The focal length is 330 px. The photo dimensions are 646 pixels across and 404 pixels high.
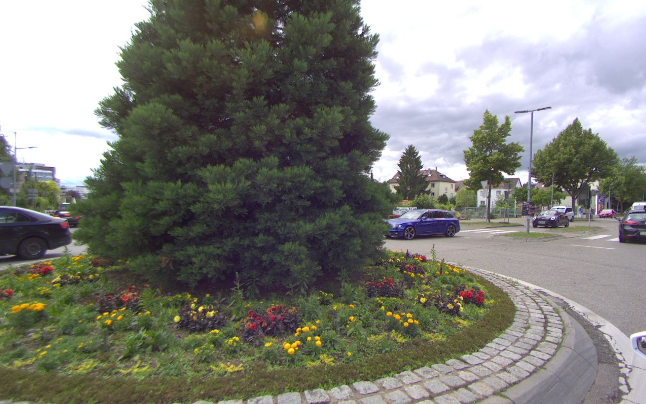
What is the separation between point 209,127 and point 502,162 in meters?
28.9

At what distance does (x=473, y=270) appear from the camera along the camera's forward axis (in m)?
7.06

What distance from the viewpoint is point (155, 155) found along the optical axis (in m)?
4.78

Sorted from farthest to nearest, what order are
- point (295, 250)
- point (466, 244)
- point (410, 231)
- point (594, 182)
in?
1. point (594, 182)
2. point (410, 231)
3. point (466, 244)
4. point (295, 250)

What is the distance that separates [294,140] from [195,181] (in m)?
1.53

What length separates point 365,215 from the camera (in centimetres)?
561

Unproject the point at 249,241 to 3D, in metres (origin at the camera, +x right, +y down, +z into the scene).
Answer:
(-1.03, 0.49, 4.50)

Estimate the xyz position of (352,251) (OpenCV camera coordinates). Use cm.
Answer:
(39, 67, 487)

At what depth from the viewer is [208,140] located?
4.74m

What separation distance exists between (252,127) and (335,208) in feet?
5.26

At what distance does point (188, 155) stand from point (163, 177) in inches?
20.1

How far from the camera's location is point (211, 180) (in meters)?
4.12

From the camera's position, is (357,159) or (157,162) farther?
(357,159)

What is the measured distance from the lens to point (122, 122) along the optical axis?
4.93 m

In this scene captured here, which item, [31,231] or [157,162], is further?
[31,231]

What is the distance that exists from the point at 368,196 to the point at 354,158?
2.60 ft

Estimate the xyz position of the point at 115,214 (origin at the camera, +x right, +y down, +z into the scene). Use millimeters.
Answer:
(-3269, 154, 5148)

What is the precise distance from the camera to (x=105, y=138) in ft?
16.8

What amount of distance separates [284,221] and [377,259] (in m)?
3.22

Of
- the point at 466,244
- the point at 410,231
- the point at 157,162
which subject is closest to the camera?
the point at 157,162

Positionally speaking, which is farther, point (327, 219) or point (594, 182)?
point (594, 182)

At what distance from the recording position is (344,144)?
647 centimetres

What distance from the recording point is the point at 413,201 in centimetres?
3140
